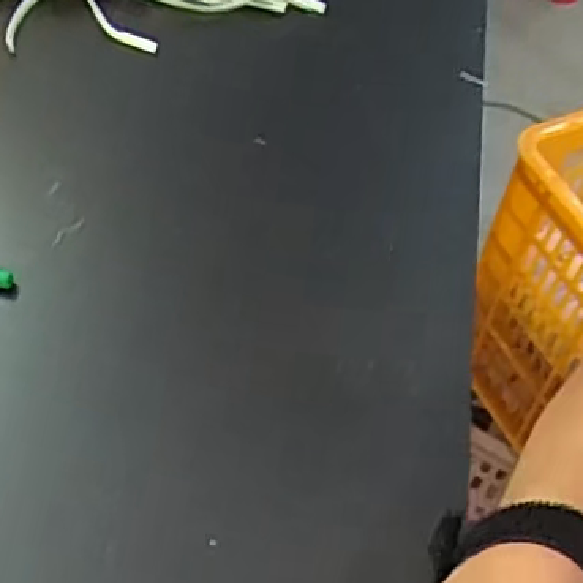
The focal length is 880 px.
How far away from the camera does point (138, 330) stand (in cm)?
48.3

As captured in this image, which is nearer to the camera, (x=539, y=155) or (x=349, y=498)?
(x=349, y=498)

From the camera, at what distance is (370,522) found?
41.8cm

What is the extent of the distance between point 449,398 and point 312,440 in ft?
0.239

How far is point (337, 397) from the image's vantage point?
1.511 feet

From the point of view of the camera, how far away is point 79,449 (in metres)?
0.436

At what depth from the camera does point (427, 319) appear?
1.488ft

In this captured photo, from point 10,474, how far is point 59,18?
363 millimetres

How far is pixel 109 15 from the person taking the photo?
0.640 metres

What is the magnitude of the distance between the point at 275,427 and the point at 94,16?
0.352m

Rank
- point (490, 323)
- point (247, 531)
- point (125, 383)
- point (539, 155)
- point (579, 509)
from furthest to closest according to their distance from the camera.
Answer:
point (490, 323) → point (539, 155) → point (125, 383) → point (247, 531) → point (579, 509)

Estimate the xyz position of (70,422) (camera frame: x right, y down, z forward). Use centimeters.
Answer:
(-11.4, 6.8, 44.6)

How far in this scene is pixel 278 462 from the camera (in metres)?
0.443

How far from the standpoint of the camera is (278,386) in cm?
46.6

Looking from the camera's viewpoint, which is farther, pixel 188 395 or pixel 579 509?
pixel 188 395

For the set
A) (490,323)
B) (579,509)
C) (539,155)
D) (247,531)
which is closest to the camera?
(579,509)

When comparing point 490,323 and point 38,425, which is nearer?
point 38,425

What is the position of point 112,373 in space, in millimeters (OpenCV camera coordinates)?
(-96, 44, 467)

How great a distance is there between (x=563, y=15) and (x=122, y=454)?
7.031 feet

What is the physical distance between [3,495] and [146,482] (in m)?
0.068

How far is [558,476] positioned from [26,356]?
281 millimetres

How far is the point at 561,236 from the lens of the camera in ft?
2.628

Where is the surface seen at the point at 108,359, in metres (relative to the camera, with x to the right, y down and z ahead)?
(-0.099, 0.037, 0.471)
